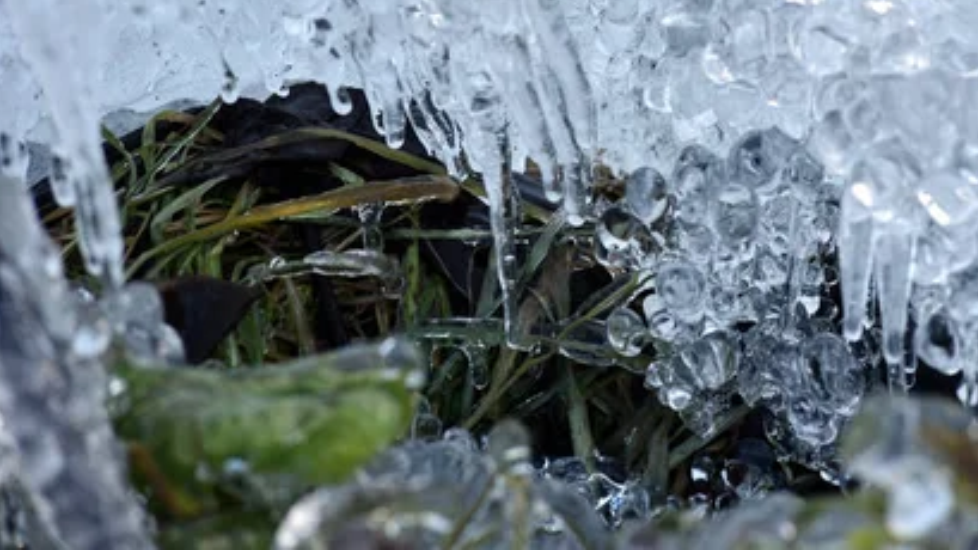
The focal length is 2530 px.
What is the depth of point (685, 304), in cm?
43.6
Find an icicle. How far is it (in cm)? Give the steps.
Location: (503, 214)
Edges: (491, 104), (517, 347)
Span in the image = √((517 − 491)² + (347 − 104)²) = 244 px
Physical span ≈ 4.1 cm
Depth = focal length × physical span ÷ span in the image = 2530 × 4.1 ÷ 244 = 42.5 cm
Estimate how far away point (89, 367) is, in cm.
33.5
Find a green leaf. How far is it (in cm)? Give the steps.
Location: (261, 424)
Edges: (130, 448), (414, 395)
Span in the image = √((414 − 130)² + (448 − 395)²) = 289 px
Physical span ≈ 3.9 cm
Depth = focal length × physical span ÷ span in the image = 2530 × 3.9 ÷ 289 = 34.1 cm
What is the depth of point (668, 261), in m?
0.437
